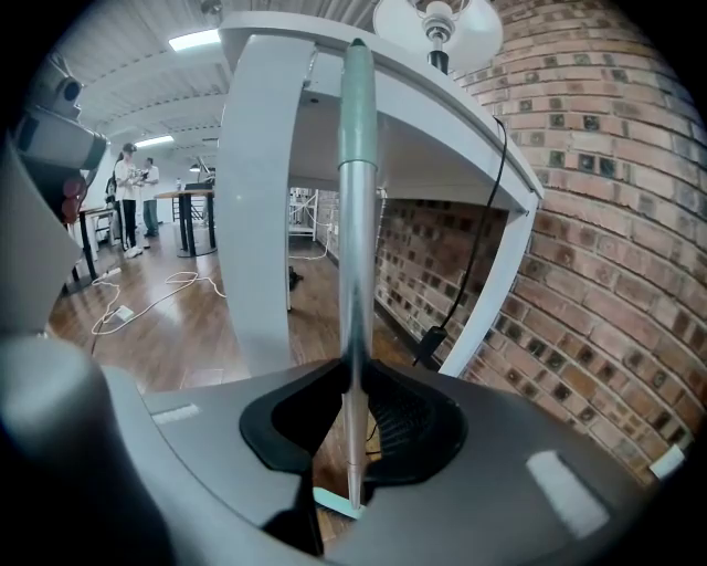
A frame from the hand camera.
What is the direct line distance between the surface at (299,287) and the surface at (249,346) in cm? Just the number.
=> 113.2
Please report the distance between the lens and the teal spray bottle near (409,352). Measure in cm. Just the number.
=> not in the image
Where in the image do you see a table leg, and how far from the camera (in cm)?
=> (257,200), 9.7 centimetres
